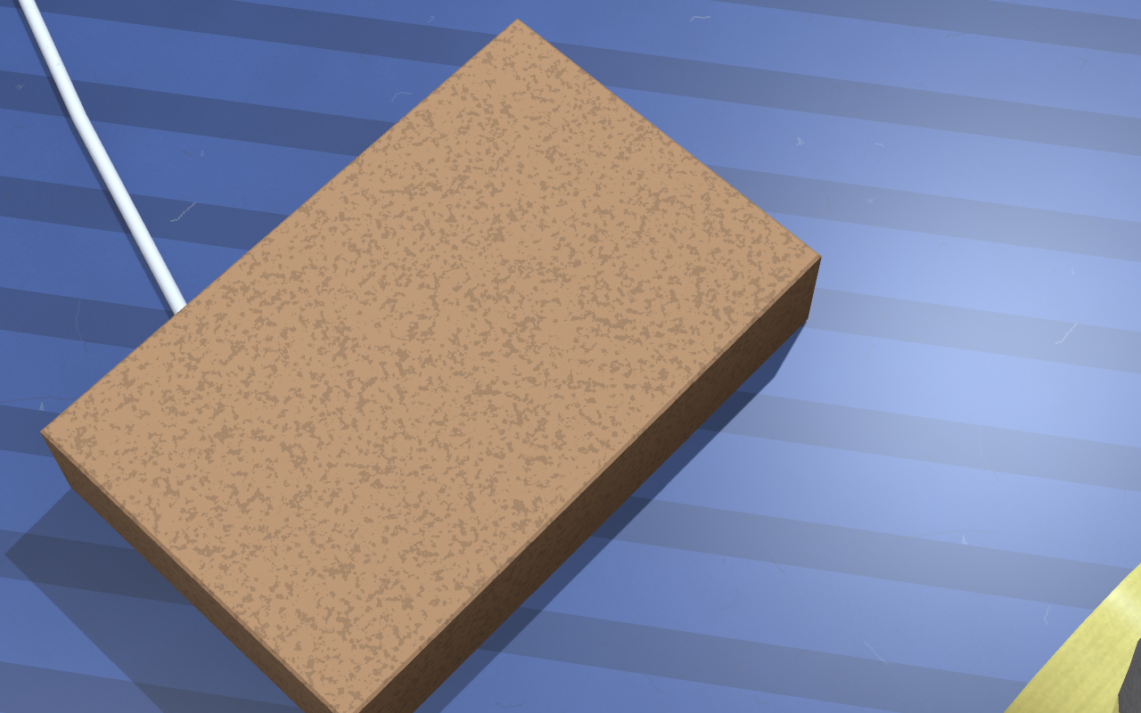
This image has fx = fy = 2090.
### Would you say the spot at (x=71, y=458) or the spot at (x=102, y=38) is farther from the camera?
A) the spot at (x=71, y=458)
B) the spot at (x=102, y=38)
B)

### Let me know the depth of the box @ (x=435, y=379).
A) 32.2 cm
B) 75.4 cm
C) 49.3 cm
C)

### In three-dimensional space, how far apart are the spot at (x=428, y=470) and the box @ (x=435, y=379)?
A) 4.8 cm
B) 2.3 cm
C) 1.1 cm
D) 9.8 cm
B)

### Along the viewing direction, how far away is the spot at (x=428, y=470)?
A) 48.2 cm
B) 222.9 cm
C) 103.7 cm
A)

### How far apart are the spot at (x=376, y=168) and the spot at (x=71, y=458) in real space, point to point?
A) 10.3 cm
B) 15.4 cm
A)

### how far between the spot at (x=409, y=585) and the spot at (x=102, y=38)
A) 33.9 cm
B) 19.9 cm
B)

